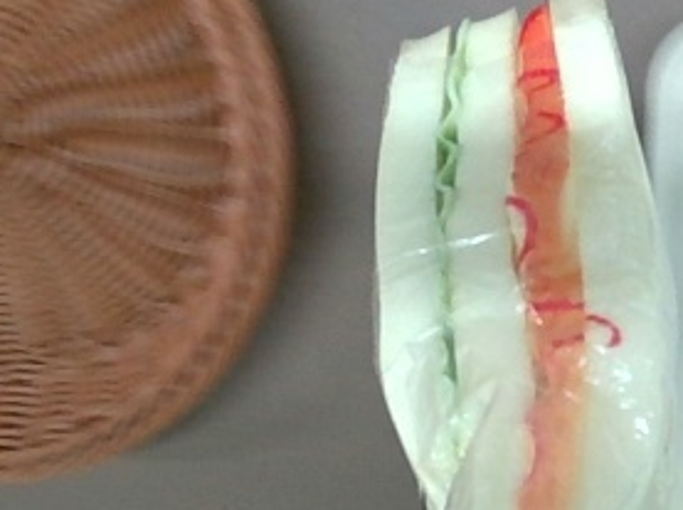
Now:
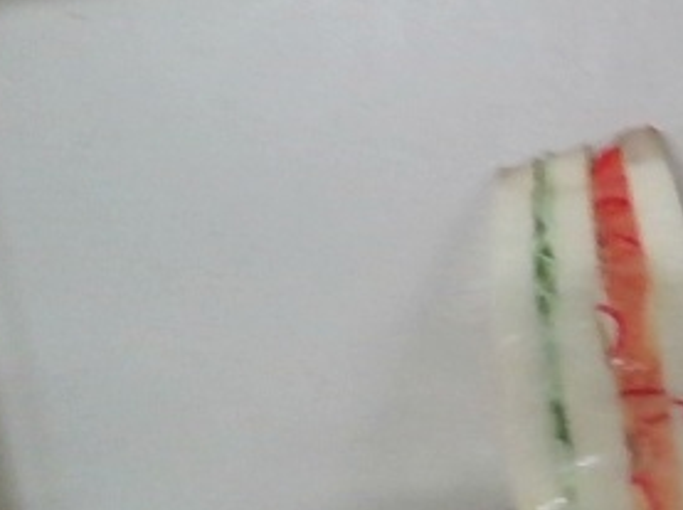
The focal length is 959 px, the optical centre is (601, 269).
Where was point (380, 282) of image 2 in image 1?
out of view
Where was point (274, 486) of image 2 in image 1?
out of view
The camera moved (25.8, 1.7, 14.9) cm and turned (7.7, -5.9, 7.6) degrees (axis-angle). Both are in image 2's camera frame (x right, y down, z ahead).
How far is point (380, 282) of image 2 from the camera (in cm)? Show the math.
Match in image 1: out of view, so can't triangulate
Depth by eye: about 27.1 cm
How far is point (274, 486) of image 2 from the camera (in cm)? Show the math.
Match in image 1: out of view, so can't triangulate
Depth by eye: about 28.1 cm
